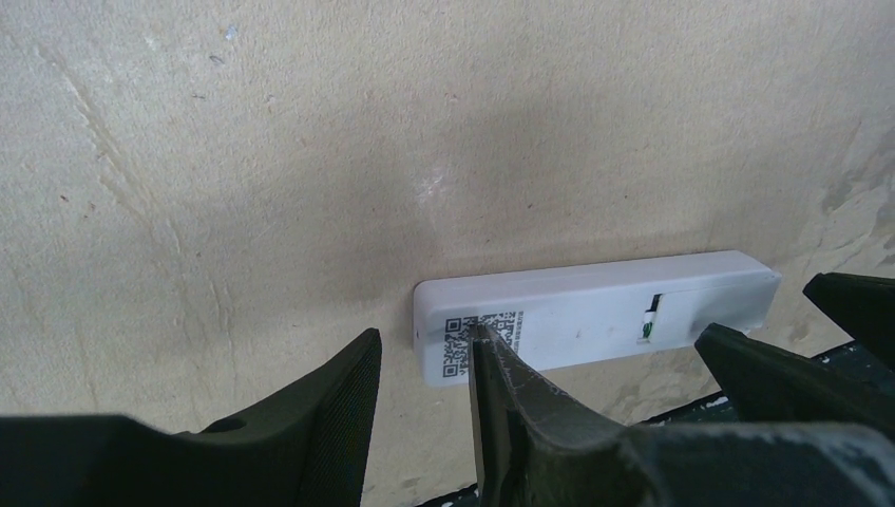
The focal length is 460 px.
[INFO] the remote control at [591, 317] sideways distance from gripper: 2 in to the right.
